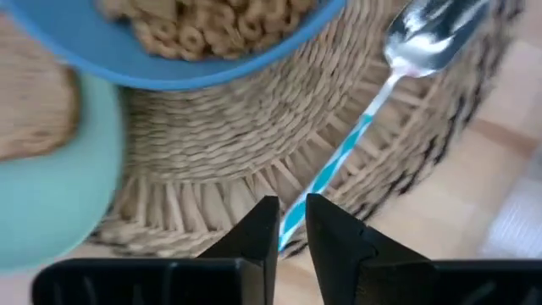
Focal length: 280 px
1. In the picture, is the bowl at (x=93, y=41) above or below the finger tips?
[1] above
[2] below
1
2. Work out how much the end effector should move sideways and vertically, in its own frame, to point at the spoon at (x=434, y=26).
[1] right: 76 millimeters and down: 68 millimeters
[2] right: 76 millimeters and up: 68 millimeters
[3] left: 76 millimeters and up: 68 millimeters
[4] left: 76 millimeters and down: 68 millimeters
2
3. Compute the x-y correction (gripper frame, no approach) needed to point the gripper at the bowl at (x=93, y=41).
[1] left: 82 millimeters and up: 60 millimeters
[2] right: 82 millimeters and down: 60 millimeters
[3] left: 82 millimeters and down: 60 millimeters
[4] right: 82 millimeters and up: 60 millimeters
1
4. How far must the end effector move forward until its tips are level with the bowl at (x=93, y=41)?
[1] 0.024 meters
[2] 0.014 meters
1
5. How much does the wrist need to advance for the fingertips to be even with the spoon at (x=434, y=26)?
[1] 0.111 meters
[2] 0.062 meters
2
